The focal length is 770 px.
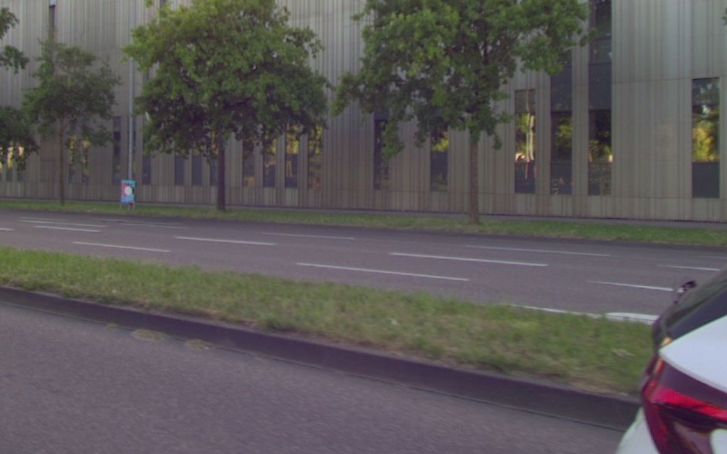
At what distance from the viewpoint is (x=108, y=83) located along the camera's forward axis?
112 feet

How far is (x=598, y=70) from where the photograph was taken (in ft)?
87.6

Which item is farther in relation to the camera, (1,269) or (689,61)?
(689,61)

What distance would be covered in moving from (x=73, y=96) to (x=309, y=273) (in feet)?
82.6

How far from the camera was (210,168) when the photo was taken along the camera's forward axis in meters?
31.9

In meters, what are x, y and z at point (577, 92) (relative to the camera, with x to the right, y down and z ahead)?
(7.27, -4.50, 27.13)

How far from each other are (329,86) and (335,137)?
5382mm

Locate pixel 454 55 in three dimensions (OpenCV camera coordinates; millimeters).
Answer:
(2433, -4521, 20958)

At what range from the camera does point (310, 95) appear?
82.3ft

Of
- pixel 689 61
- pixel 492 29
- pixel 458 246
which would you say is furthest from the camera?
pixel 689 61

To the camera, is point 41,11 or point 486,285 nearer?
point 486,285

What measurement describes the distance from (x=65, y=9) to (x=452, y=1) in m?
31.6

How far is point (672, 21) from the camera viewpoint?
997 inches

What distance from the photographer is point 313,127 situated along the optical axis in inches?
1180

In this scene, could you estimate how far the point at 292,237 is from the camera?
20.2 m

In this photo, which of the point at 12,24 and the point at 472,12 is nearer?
the point at 472,12

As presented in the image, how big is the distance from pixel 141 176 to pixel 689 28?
2693cm

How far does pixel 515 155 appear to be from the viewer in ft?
93.4

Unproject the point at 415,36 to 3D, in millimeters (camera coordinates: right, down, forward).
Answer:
(1268, -4603, 19163)

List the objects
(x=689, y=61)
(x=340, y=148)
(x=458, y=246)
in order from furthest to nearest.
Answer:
(x=340, y=148)
(x=689, y=61)
(x=458, y=246)

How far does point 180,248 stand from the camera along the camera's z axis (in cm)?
1526

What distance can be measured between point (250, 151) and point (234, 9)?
7.06m

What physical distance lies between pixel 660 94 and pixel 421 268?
16672 millimetres
